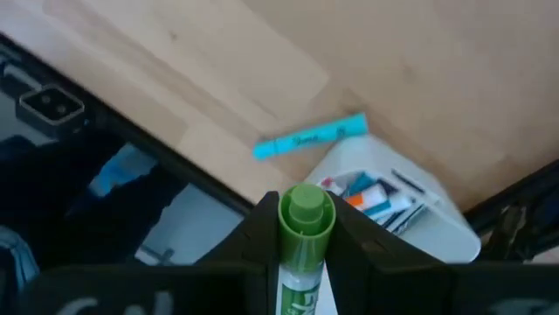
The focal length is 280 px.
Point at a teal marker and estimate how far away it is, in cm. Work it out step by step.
Location: (311, 138)
Edges: (252, 151), (367, 122)
Span in the image = √((367 − 252)² + (151 − 122)²) = 119 px
Actual span ≈ 12.1 cm
Distance from the camera = focal length × actual span ÷ span in the image = 280 × 12.1 ÷ 119 = 28.5 cm
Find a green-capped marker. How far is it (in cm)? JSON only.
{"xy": [305, 214], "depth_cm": 8.3}
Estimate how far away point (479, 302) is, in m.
0.037
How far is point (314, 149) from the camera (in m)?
0.299
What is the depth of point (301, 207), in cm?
8.2
